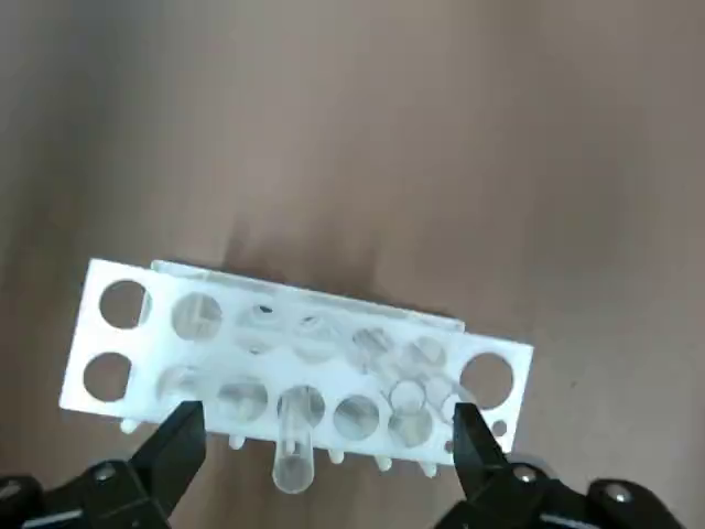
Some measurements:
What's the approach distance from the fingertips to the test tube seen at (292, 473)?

Approximately 6 mm.

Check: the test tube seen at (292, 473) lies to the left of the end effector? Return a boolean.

true

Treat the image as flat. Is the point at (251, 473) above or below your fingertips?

Below.

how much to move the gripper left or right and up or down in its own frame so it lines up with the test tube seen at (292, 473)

16 mm left and 30 mm down.

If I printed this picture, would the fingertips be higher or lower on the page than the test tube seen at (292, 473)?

Higher.

